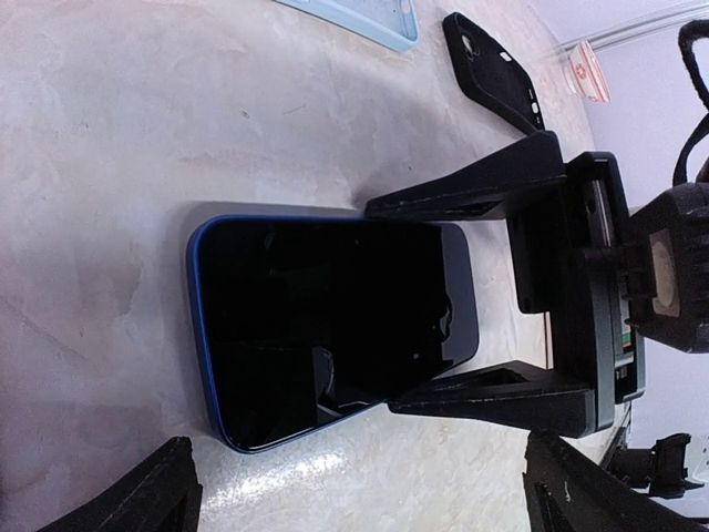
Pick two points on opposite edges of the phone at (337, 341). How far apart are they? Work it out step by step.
True size ≈ 7.0 cm
Endpoints: (322, 219), (347, 416)
Apparent size = √((347 - 322)² + (416 - 219)²) = 199 px
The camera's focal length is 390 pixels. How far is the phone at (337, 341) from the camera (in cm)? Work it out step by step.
Distance = focal length · true size / apparent size = 390 · 7.0 / 199 = 13.7 cm
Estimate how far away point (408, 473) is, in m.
0.16
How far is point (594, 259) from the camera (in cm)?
12.5
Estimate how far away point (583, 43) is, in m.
0.50
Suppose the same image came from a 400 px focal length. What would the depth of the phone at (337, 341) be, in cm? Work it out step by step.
Distance = focal length · true size / apparent size = 400 · 7.0 / 199 = 14.1 cm
